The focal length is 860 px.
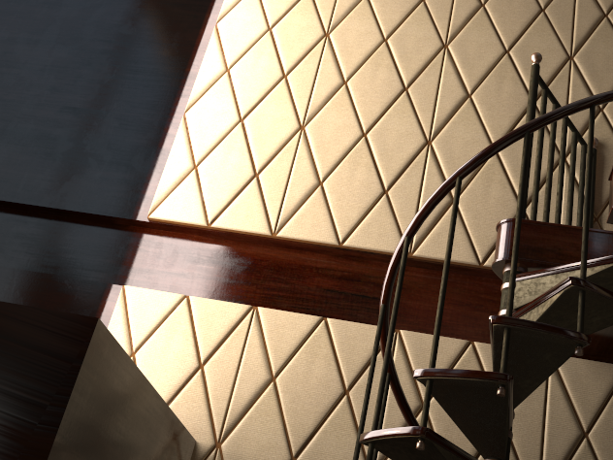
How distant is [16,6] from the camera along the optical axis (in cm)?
471

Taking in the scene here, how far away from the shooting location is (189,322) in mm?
3648

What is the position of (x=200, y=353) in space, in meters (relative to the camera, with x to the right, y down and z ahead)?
(-0.44, 0.51, 3.58)

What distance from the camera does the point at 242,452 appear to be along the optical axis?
3.36m

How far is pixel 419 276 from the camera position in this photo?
374cm

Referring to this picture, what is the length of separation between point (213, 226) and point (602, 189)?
1.72 metres

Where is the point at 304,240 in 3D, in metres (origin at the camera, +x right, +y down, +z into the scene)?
(-0.01, 0.04, 3.79)

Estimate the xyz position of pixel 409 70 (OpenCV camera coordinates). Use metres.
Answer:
(0.51, -0.78, 4.17)

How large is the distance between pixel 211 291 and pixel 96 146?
0.98 m

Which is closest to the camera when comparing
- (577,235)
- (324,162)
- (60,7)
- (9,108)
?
(577,235)

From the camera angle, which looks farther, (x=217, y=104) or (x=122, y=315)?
(x=217, y=104)

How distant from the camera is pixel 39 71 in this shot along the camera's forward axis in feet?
14.6

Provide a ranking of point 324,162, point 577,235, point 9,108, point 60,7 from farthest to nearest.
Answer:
point 60,7 > point 9,108 > point 324,162 > point 577,235

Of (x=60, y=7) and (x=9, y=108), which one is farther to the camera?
(x=60, y=7)

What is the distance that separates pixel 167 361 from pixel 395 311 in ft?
4.02

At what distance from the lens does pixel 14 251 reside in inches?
158

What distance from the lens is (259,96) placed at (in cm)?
418

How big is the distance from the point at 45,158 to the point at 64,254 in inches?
20.6

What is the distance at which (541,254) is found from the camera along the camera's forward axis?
294 centimetres

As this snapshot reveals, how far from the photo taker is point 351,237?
148 inches

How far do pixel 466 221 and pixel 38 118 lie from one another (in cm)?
218

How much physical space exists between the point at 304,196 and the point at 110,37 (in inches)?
58.9

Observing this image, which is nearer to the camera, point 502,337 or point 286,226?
point 502,337
